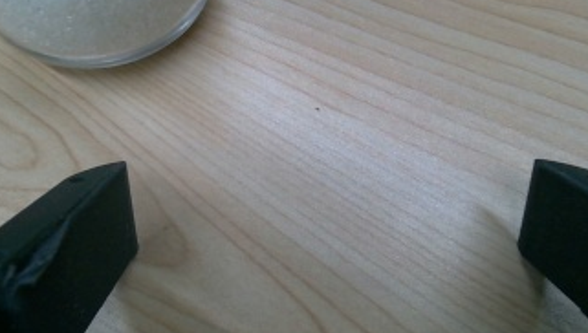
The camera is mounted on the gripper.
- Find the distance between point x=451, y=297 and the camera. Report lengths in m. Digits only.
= 0.124
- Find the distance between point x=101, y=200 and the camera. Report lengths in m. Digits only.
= 0.078
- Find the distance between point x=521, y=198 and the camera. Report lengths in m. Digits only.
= 0.136
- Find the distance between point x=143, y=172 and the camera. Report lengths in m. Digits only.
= 0.139
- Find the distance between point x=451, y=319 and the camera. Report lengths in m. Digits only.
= 0.122
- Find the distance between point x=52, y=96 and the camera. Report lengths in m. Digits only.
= 0.151
